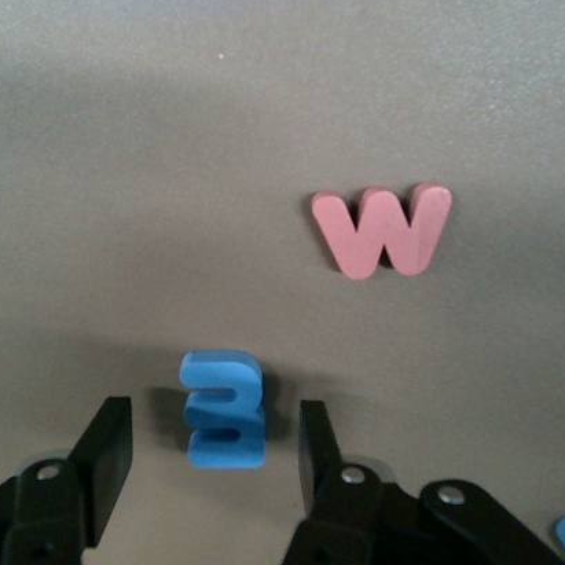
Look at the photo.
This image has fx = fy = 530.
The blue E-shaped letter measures 0.023 m across.
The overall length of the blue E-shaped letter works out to 0.037 m.
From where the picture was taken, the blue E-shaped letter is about 0.154 m away.
